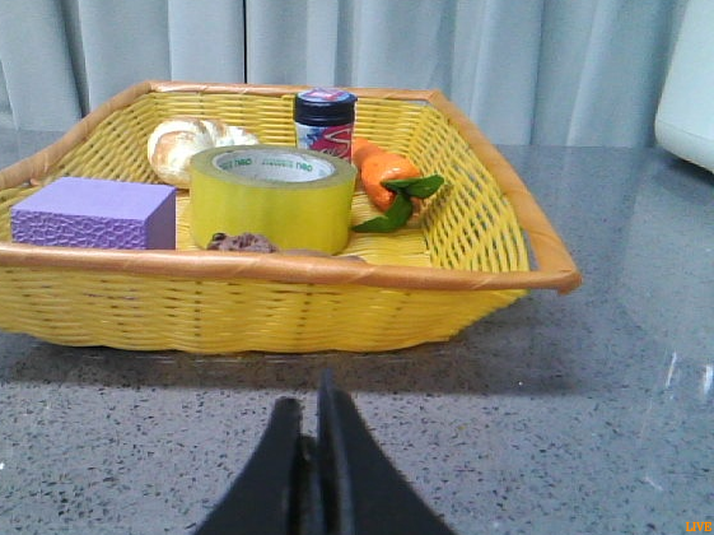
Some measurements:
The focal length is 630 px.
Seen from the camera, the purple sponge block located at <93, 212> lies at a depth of 28.0 cm.
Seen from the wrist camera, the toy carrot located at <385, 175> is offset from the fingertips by 5.5 cm to the right.
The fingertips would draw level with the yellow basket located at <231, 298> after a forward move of 14.1 cm.
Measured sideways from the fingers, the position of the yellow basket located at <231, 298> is 3.4 cm to the left.
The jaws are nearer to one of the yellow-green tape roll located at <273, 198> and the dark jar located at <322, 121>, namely the yellow-green tape roll.
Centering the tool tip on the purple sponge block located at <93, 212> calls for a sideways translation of 9.7 cm to the left.
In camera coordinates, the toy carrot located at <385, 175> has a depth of 46.2 cm.
